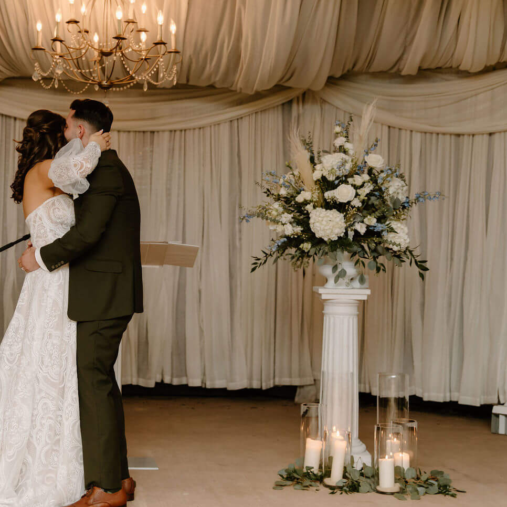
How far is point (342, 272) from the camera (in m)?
4.922
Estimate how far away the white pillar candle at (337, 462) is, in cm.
461.3
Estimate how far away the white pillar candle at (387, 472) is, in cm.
447.3
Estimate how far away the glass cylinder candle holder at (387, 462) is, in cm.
450.8
